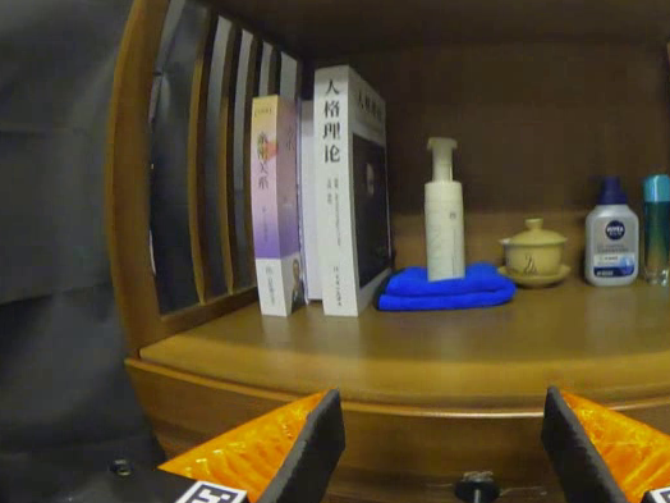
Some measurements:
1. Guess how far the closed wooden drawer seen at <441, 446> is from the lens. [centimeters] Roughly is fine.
20 centimeters
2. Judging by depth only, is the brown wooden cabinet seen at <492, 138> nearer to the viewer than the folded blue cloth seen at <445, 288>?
no
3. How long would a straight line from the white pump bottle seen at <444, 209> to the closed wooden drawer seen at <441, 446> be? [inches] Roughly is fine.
12 inches
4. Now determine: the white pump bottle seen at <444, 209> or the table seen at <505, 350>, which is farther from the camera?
the white pump bottle
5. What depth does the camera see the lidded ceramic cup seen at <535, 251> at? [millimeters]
413 millimeters
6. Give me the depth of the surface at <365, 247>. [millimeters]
421 millimeters
